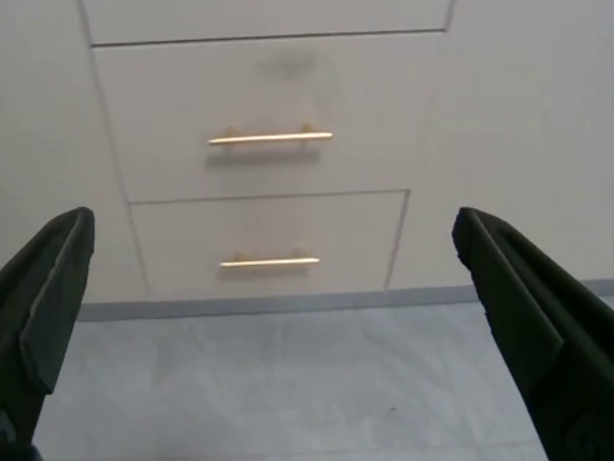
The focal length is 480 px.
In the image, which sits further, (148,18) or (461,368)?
(461,368)

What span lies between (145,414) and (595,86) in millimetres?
769

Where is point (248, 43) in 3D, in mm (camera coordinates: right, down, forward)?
(-67, -210, 536)

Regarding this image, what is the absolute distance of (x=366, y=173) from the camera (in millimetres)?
694

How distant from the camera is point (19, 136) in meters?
0.558

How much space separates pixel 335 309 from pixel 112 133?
1.605 feet

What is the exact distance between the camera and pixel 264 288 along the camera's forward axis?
844 mm

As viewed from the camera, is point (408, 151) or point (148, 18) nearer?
point (148, 18)

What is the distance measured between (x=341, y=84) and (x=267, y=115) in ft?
0.316

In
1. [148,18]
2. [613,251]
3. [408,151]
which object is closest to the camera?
[148,18]

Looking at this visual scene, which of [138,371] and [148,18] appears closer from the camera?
[148,18]

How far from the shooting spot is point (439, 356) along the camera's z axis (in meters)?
0.818

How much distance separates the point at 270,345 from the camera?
0.809 metres

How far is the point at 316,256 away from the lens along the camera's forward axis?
0.800m

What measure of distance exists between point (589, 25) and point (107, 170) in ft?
1.993

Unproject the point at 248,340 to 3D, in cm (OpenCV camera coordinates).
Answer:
(-10.1, 18.6, 81.1)

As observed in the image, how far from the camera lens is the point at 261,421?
725mm

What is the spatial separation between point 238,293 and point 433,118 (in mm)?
416

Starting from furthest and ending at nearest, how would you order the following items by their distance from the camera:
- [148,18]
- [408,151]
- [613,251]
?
[613,251], [408,151], [148,18]

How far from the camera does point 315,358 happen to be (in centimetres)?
80.0

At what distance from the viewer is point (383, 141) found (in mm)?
660

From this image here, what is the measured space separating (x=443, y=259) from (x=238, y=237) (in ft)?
1.169

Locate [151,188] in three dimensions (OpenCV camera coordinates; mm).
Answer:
(-217, -59, 647)
